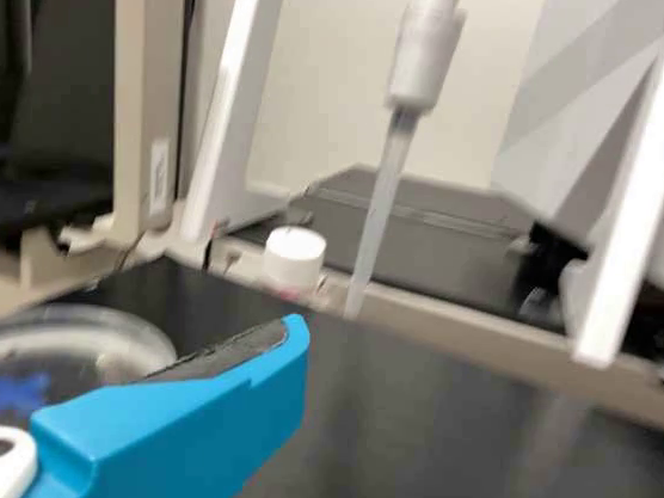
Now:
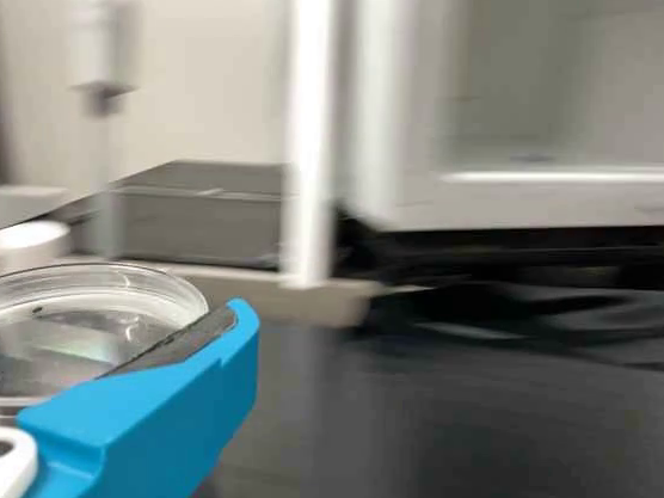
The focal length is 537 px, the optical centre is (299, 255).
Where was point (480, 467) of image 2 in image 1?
out of view
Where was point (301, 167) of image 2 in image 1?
[644, 224]
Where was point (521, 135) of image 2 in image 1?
out of view
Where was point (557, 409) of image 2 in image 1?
out of view
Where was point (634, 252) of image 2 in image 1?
out of view
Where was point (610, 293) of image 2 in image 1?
out of view
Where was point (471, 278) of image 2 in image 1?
out of view
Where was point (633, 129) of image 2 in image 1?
out of view
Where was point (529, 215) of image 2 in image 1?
out of view
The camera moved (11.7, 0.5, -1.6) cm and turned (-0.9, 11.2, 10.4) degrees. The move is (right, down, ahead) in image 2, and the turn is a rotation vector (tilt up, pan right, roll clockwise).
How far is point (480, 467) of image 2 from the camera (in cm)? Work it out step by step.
Same point in image 1: out of view, so can't triangulate
Depth ≈ 20.9 cm
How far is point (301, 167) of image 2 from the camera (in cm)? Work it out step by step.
Same point in image 1: (644, 224)
Lens distortion: small
With the camera's turn undone = (644, 224) rotated by (0.9, -11.2, -10.4) degrees = (501, 172)
Parallax in x = 501 - 301 = 200 px
Pixels from centre = 501 - 299 = 202 px
Depth = (focal length · move right - pixels from centre · move ahead) / parallax = (537 · 11.7 - 202 · (-1.6)) / 200 = (6282.9 - (-323.2)) / 200 = 6606.1 / 200 = 33.0 cm
